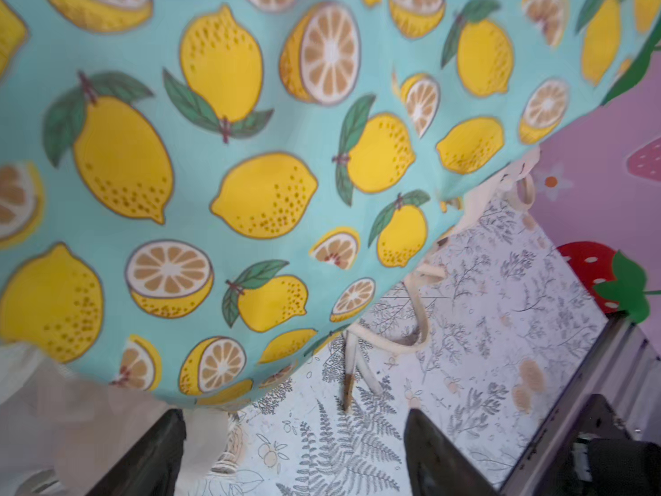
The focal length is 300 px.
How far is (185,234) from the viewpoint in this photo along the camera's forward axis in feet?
0.336

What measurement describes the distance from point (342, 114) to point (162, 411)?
13.5 cm

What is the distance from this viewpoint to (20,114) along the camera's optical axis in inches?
2.82

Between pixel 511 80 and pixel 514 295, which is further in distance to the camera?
pixel 514 295

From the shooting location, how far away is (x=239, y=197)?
4.20 inches

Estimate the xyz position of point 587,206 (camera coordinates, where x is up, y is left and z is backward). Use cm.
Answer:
(6.5, -42.2, -54.5)

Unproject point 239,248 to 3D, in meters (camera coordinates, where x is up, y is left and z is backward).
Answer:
(0.000, 0.036, -0.114)

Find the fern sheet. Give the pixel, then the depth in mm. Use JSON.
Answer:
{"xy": [505, 307], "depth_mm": 422}

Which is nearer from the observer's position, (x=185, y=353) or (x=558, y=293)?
(x=185, y=353)

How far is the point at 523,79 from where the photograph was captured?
6.15 inches

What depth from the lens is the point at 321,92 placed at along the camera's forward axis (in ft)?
0.353

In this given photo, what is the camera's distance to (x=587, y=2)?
0.154 meters

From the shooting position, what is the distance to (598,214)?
537mm

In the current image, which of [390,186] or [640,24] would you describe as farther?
[640,24]

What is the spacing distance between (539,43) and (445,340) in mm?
276

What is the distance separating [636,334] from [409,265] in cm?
58.6

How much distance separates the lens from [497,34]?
0.466ft

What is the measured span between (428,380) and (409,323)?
5.5cm
